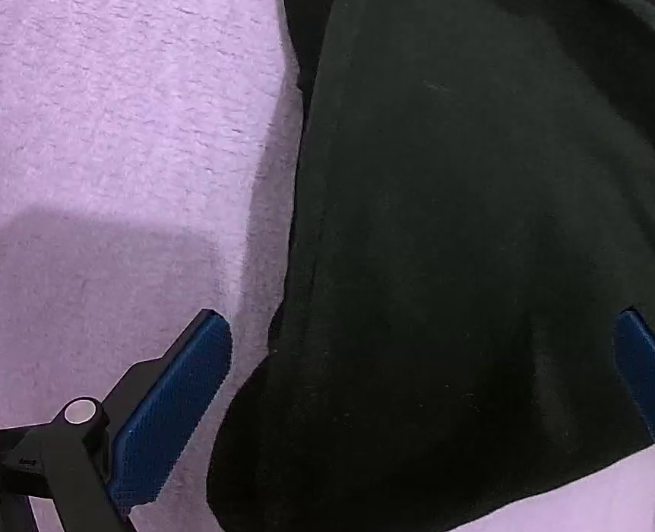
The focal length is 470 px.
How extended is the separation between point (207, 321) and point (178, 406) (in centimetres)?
2.4

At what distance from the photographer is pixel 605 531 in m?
0.20

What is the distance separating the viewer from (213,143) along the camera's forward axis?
0.16 meters

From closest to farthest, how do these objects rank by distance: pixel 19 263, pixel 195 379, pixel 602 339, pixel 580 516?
1. pixel 195 379
2. pixel 19 263
3. pixel 602 339
4. pixel 580 516

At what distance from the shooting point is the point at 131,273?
0.470 feet

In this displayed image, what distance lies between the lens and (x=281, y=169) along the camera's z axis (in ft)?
0.57

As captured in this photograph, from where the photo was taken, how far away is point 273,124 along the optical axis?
0.578ft

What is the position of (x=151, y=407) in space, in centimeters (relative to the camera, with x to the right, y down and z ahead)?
(-3.4, 2.8, 8.3)

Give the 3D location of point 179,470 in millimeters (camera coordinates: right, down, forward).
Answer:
(-49, 66, 135)

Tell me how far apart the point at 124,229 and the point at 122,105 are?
45mm

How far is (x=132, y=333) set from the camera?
0.14m

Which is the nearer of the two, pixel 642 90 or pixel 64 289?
pixel 64 289

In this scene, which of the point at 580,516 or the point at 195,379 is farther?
the point at 580,516

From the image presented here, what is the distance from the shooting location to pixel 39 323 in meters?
0.13

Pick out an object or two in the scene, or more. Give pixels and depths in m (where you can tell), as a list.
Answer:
- purple bedsheet [85,36]: 0.145 m
- black garment [503,188]

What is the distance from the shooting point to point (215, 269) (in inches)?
6.16

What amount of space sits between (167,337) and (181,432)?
5.6 centimetres

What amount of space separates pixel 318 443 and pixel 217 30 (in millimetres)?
158
